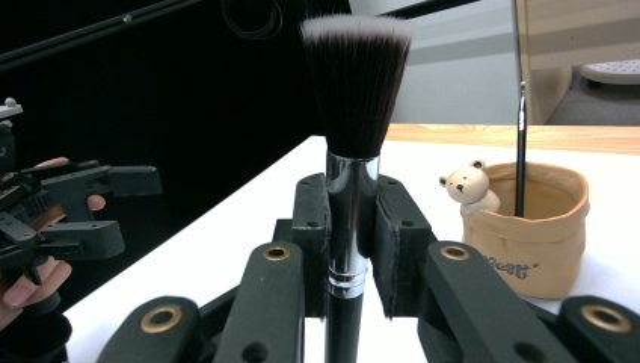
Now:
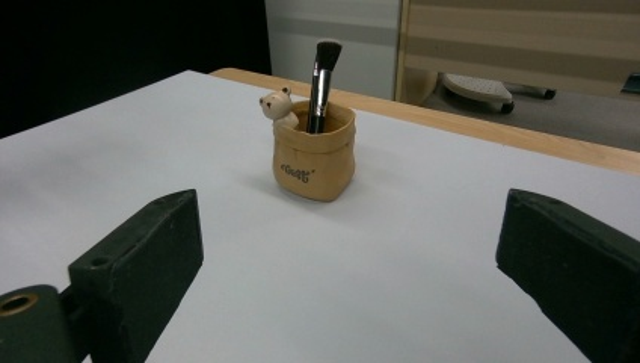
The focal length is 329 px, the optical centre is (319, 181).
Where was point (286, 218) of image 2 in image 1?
hidden
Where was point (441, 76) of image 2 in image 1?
[577, 67]
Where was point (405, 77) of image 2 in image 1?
[533, 83]
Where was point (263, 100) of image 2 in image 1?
[447, 181]
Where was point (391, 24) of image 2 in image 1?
[507, 29]
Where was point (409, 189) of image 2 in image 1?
out of view
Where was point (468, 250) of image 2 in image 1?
out of view
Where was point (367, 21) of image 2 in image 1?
[475, 34]
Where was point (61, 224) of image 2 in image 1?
hidden
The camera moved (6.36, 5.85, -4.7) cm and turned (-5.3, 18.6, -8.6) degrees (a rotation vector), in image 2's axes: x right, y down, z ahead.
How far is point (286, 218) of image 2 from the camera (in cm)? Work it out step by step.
In image 1: hidden, so can't triangulate
Depth by eye ≈ 31.0 cm
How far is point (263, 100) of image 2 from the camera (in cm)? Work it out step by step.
In image 1: (447, 181)
Lens distortion: small
With the camera's turn undone = (447, 181) rotated by (5.3, -18.6, 8.6) degrees = (336, 162)
Disparity in x = 336 - 263 = 73 px
Pixels from centre = 336 - 319 = 17 px
Depth = (focal length × move right - pixels from centre × move ahead) / disparity = (329 × 6.36 - 17 × (-4.7)) / 73 = (2092.44 - (-79.9)) / 73 = 2172.34 / 73 = 29.8 cm
